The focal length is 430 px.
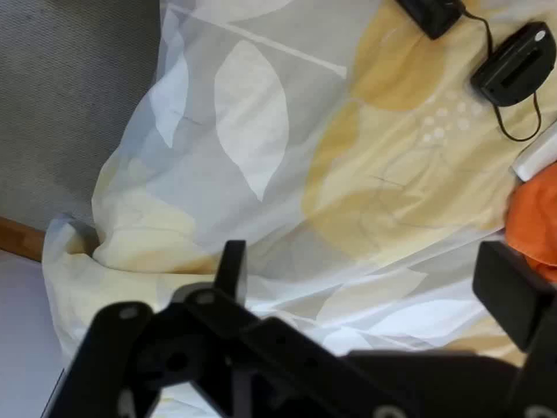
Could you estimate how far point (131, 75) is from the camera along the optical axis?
115.8 cm

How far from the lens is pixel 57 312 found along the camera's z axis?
68.7 cm

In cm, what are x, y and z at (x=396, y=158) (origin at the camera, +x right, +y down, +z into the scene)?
(15.5, -6.7, 55.7)

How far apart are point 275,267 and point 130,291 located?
20.6cm

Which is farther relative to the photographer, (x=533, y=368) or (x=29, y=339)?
(x=29, y=339)

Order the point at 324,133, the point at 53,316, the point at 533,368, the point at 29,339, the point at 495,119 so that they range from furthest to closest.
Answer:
the point at 29,339
the point at 53,316
the point at 495,119
the point at 324,133
the point at 533,368

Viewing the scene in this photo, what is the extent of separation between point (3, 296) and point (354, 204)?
1151mm

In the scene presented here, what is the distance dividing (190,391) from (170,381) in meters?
0.603

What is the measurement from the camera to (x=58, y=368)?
3.762 feet

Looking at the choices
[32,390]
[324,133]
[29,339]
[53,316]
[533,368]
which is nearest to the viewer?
[533,368]

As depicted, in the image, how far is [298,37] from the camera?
1.597 feet

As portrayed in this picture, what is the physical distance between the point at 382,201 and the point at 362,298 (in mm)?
172

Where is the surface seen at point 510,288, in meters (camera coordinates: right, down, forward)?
(0.074, 0.025, 0.136)

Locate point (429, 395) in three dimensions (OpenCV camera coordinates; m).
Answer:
(0.030, 0.037, 0.084)

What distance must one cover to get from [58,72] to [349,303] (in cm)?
98.5

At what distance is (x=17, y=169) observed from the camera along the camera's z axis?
1.251 metres

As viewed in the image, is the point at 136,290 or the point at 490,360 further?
the point at 136,290

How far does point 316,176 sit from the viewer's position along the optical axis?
556 mm

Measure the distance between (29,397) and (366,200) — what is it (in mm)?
995

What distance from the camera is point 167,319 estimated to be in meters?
0.113

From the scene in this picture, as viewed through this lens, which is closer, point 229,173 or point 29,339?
point 229,173

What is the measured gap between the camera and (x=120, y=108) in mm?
1201

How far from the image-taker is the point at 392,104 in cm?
51.3
